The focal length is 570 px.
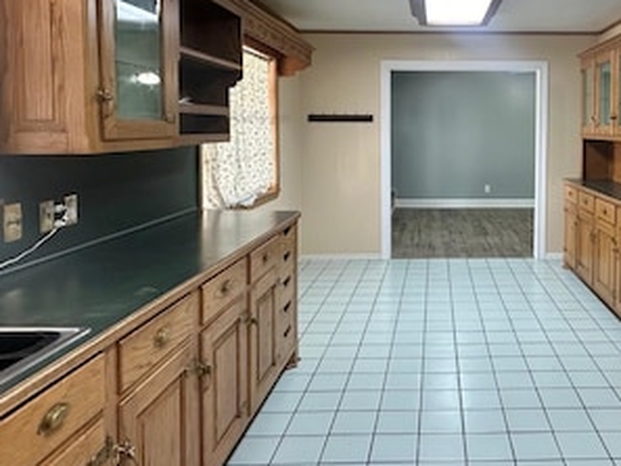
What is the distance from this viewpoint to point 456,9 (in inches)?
152

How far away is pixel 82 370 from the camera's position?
60.2 inches

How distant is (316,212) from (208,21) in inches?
114

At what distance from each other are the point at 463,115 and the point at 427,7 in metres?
5.56

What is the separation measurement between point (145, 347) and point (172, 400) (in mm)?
295

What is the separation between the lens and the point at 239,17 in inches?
130

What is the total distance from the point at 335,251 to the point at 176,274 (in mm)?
3996

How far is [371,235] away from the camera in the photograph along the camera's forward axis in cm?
595

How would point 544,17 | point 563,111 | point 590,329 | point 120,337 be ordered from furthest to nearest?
point 563,111
point 544,17
point 590,329
point 120,337

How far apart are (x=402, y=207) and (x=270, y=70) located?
201 inches

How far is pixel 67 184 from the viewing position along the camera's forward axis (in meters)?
2.49

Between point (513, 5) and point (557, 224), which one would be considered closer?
point (513, 5)

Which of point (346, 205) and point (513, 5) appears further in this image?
point (346, 205)

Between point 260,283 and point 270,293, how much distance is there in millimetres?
191

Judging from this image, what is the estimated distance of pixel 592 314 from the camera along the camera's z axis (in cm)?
392

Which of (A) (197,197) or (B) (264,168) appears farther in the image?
(B) (264,168)

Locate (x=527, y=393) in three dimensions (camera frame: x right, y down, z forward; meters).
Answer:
(1.13, 0.82, 2.88)

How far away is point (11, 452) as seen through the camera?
4.34 feet

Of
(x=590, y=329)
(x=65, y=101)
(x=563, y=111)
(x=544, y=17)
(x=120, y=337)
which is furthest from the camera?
(x=563, y=111)

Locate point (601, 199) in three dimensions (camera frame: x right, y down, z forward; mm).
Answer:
(2219, -238, 3987)

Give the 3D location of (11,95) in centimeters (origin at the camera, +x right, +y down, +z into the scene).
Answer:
(-90, -45, 202)

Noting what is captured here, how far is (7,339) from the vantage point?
5.38 feet

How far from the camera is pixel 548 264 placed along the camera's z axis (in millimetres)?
5395
